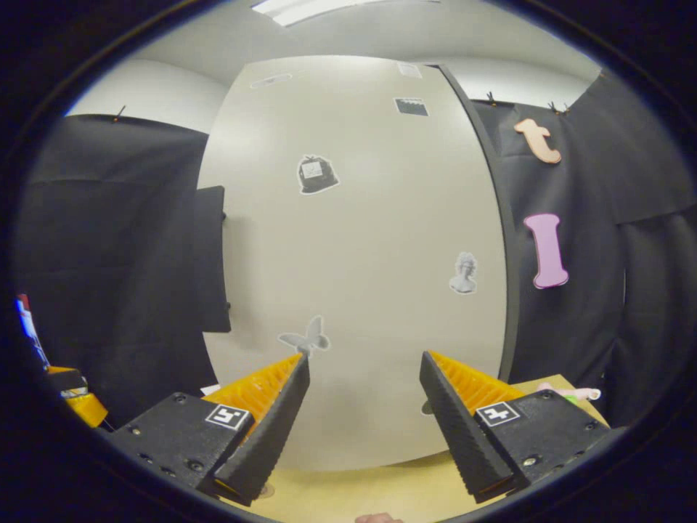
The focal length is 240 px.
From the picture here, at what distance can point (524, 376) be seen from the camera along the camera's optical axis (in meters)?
0.598

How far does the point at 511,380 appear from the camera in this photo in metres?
0.622

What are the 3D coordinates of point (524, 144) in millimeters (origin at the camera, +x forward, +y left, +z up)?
(622, -696, 541)

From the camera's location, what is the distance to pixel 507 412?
5.9cm

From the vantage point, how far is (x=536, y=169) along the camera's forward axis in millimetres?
607

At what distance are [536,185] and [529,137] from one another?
0.866 ft

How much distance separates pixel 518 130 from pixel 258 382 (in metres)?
1.156

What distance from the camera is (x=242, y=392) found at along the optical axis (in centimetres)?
9.4

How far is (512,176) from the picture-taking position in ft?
2.174

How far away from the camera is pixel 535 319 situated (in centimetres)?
60.4

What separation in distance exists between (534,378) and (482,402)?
0.928 metres

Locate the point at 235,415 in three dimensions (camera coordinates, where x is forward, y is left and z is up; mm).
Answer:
(66, 47, -70)

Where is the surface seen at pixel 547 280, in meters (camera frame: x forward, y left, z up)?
(0.587, -0.681, -0.070)

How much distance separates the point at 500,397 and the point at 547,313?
0.814 meters

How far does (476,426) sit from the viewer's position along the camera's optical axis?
0.198 feet

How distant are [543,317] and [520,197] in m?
0.497

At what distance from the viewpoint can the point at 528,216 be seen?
634 mm
